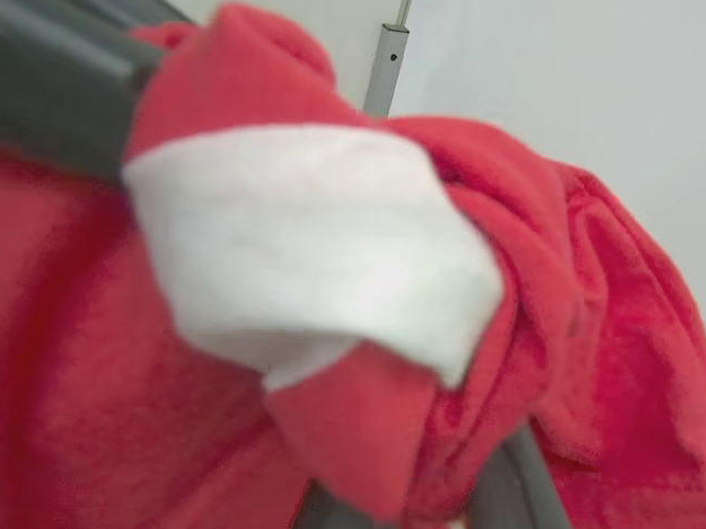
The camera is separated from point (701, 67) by 464 mm.
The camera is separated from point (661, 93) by 494 mm.
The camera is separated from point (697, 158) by 470 mm.
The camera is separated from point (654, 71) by 498 mm.
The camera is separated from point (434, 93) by 841 mm.
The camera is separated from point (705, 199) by 466 mm.
